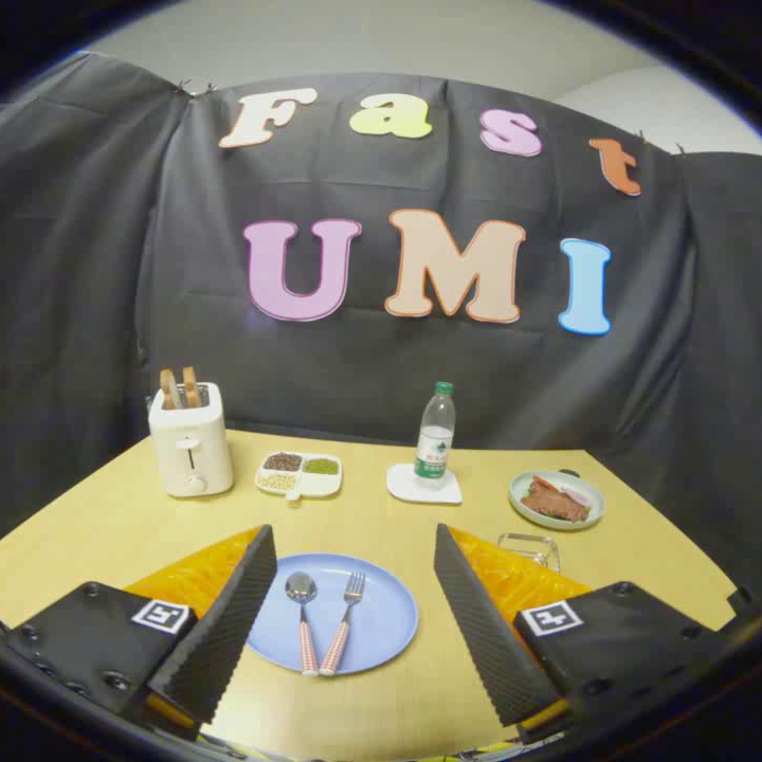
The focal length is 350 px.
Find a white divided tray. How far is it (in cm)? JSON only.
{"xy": [303, 485], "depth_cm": 57.9}
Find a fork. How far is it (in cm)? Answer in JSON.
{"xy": [355, 578], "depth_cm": 37.0}
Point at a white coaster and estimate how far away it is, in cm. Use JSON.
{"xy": [401, 483], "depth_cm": 63.1}
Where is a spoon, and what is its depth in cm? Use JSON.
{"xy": [298, 583], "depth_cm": 34.9}
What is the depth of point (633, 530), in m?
0.447
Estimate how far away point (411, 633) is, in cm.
27.0
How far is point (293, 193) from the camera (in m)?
0.752
